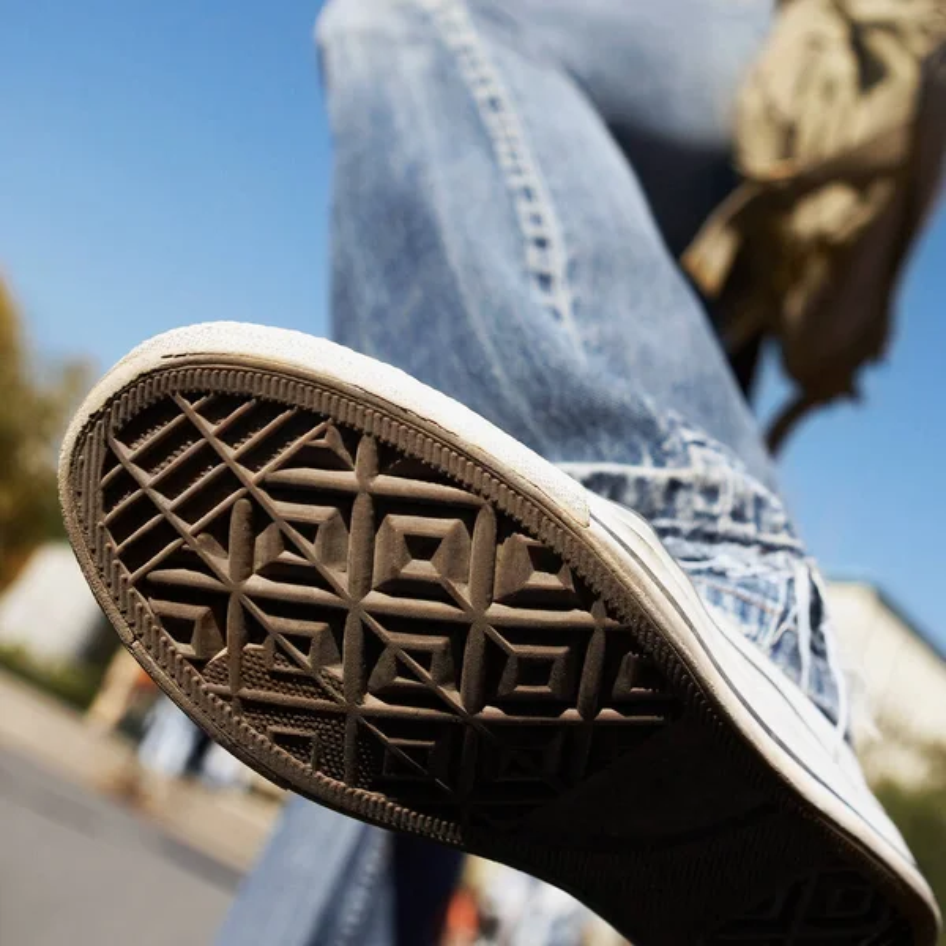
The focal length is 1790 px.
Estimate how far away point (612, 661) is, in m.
0.39
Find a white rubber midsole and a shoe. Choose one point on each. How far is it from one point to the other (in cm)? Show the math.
White rubber midsole: pixel (628, 555), depth ≈ 38.5 cm
Shoe: pixel (464, 645), depth ≈ 39.2 cm
Difference in the image plane ≈ 4.1 cm
Depth difference = 39.2 - 38.5 = 0.7 cm
Straight-line distance = sqrt(difference in the image plane^2 + depth difference^2) = sqrt(4.1^2 + 0.7^2) = 4.2 cm
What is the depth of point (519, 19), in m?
0.54
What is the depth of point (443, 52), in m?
0.51
